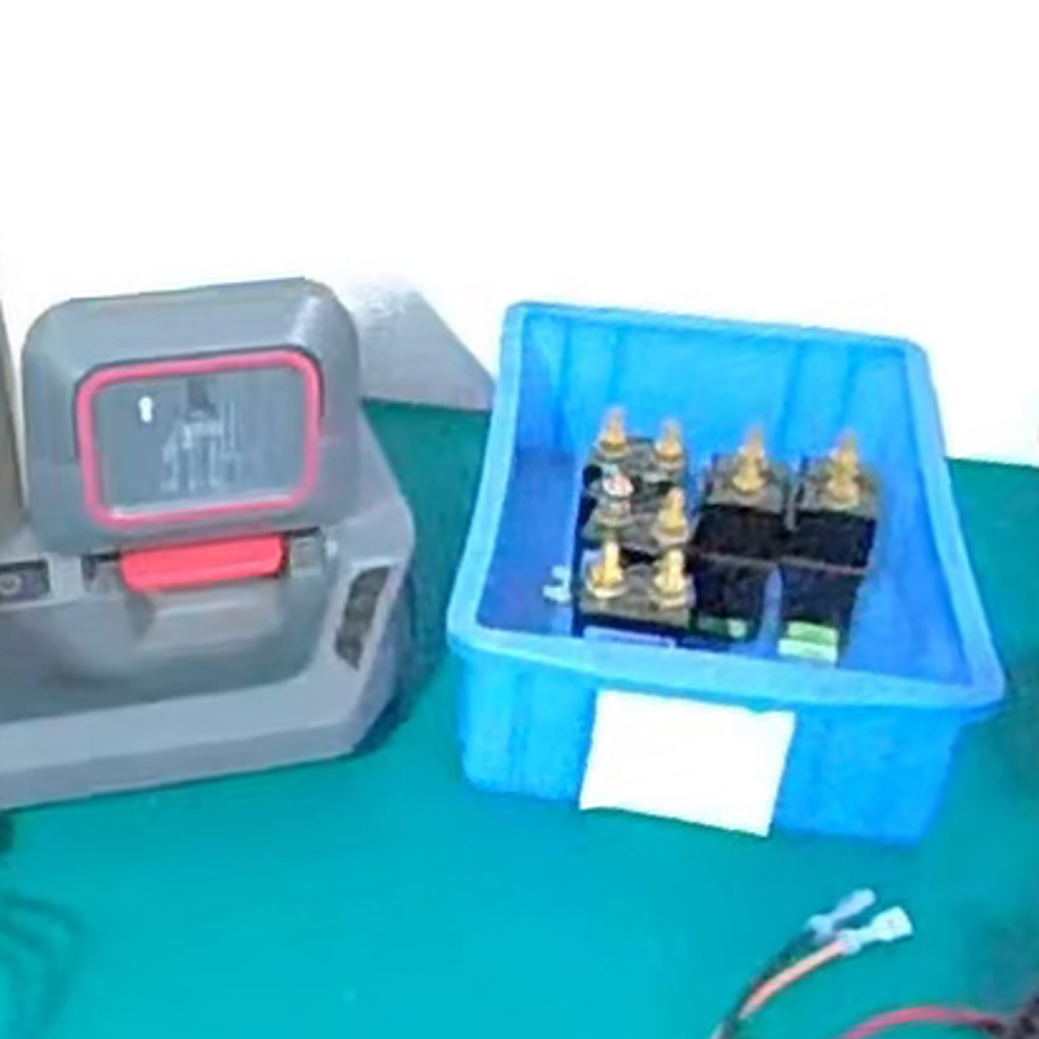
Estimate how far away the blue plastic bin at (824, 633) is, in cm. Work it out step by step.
Endpoints: (448, 619), (991, 623)
True size ~ 21.1 cm
Apparent size = sqrt((991 - 448)**2 + (623 - 619)**2) = 543 px
Focal length ~ 1700 px
Distance from the camera = focal length * true size / apparent size = 1700 * 21.1 / 543 = 66.1 cm
